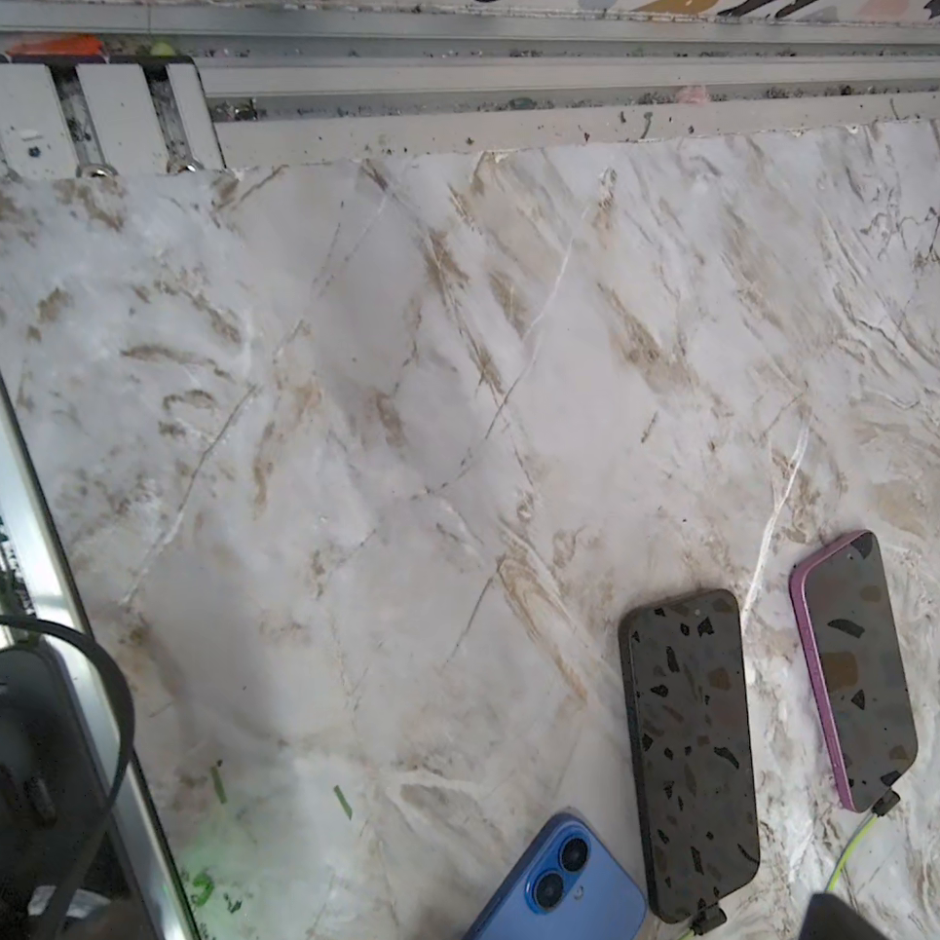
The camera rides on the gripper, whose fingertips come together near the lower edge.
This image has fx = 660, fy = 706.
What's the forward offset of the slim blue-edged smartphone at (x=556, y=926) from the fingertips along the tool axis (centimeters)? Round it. About 12 centimeters.
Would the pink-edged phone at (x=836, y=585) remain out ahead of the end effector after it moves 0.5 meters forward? no
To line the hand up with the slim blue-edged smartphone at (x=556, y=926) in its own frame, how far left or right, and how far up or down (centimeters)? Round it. Shift 4 centimeters to the right and 17 centimeters down.
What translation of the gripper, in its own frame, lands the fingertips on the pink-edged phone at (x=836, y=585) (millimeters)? The hand-frame displacement from the fingertips to the pink-edged phone at (x=836, y=585) is 203 millimeters to the right, 87 millimeters down and 257 millimeters forward.
